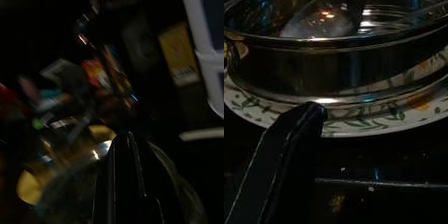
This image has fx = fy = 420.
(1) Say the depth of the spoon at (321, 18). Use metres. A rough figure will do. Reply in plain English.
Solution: Looks like 0.30 m.
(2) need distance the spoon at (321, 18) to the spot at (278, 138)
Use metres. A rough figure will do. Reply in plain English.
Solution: Looks like 0.23 m.
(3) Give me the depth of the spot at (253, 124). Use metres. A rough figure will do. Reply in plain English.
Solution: 0.26 m or so.
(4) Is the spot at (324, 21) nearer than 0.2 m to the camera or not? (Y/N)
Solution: N
